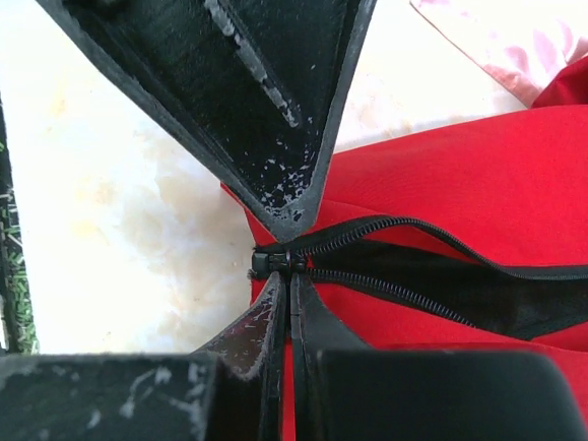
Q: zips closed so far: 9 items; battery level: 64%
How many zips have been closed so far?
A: So far, 9 items have been closed.
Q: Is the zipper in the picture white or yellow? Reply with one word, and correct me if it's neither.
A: Black
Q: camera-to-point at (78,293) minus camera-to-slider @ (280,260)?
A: 6 cm more distance.
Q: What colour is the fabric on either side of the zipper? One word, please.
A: Red
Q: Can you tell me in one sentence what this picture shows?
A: Dark gripper fingers are at the end of a partly open zipper on a piece of cloth, which lies on a pale surface.
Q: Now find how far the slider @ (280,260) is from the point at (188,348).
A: The distance is about 11 cm.
